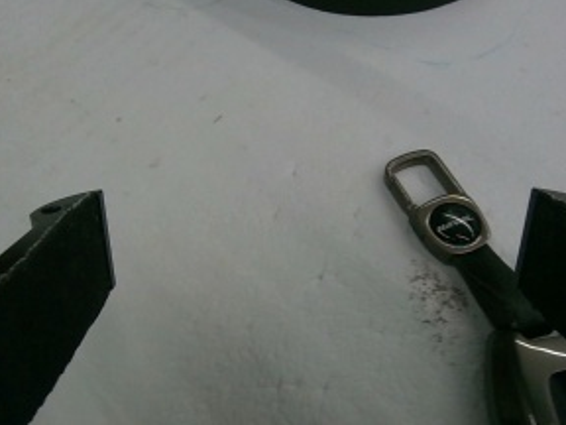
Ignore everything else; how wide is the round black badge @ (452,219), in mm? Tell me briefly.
The physical width of the round black badge @ (452,219) comes out to 15 mm.
